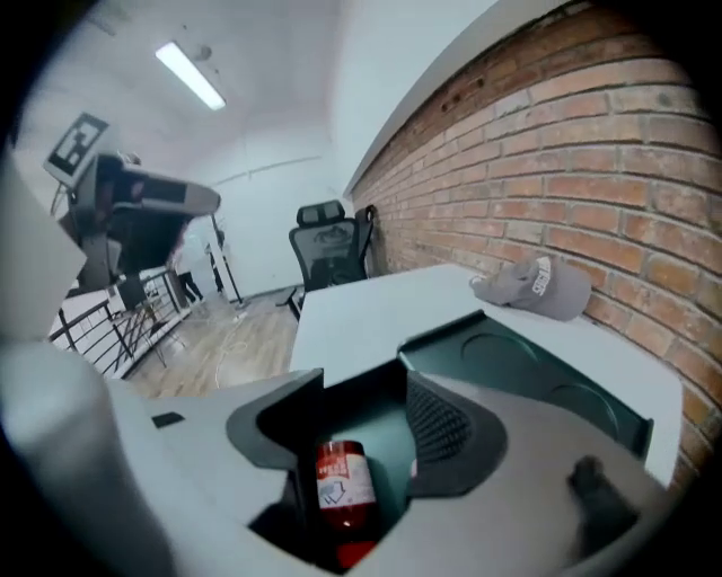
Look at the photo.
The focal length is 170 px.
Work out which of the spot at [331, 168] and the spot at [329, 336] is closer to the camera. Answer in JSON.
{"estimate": "spot at [329, 336]"}
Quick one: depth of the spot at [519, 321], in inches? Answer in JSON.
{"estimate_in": 10.8}
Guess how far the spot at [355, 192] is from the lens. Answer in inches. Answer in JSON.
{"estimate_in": 87.4}
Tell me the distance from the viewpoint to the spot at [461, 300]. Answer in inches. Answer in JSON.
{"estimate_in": 15.7}
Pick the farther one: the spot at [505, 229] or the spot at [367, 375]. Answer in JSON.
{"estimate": "spot at [505, 229]"}
